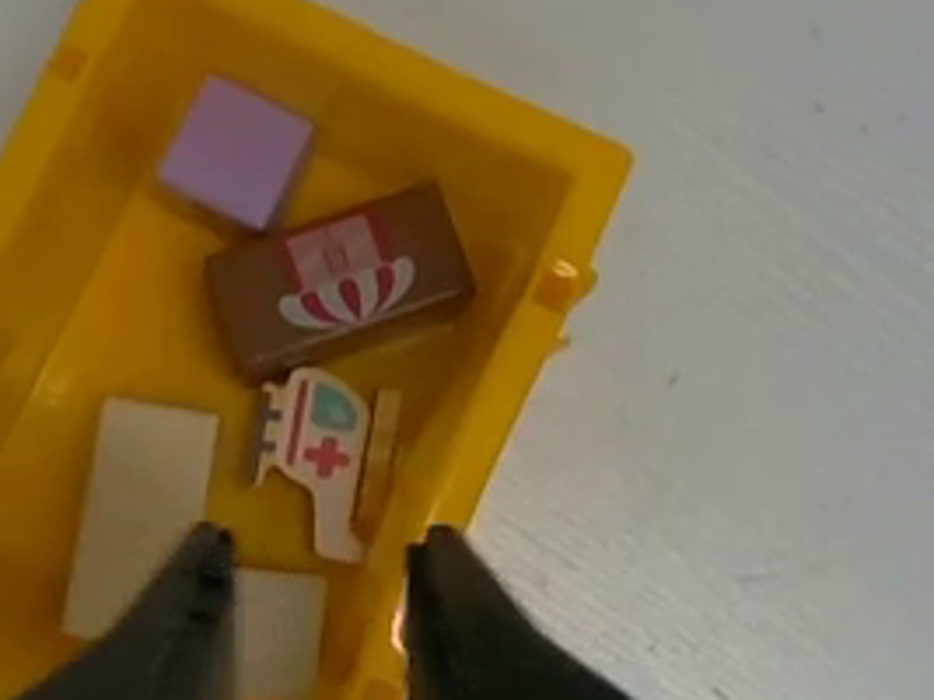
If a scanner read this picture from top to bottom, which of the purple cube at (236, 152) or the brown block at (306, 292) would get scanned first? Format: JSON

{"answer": "the purple cube"}

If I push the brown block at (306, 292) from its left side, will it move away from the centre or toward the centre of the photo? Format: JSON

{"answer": "toward the centre"}

